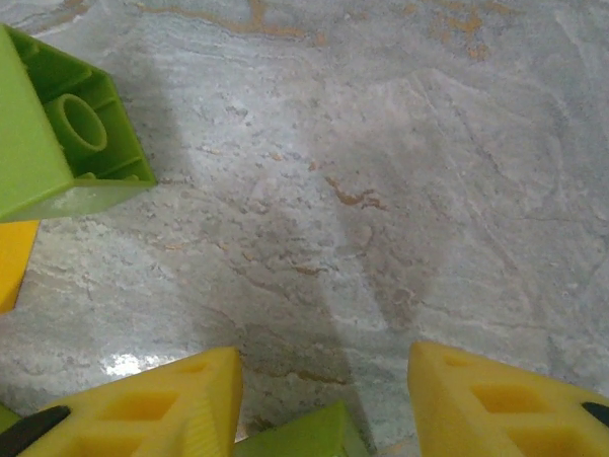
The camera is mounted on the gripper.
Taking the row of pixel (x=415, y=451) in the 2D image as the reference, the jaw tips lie above it.
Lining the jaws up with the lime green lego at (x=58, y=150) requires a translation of 4.8 cm left and 5.2 cm up.
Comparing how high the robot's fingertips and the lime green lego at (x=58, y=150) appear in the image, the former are lower.
